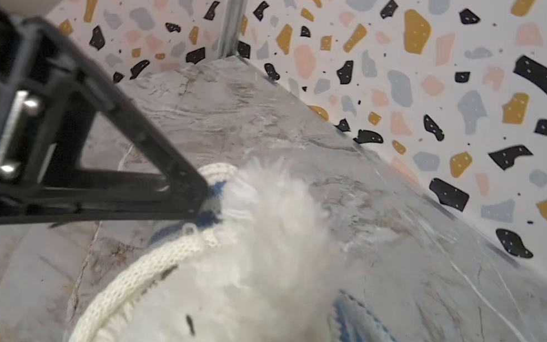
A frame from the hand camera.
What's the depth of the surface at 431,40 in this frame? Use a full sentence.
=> Measured from the camera, the surface at 431,40 is 63.7 cm away.
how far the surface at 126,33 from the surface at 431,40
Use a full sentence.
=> The distance from the surface at 126,33 to the surface at 431,40 is 51.6 cm.
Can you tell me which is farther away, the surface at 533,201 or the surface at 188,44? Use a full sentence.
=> Checking the surface at 533,201 against the surface at 188,44, the farther from the camera turns out to be the surface at 188,44.
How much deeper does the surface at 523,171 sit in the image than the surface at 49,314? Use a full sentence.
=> Measured from the camera, the surface at 523,171 sits behind the surface at 49,314 by 27.5 cm.
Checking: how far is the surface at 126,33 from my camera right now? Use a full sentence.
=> The distance between the camera and the surface at 126,33 comes out to 68.9 cm.
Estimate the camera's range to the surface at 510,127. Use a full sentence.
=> Relative to the camera, the surface at 510,127 sits at a depth of 60.8 cm.
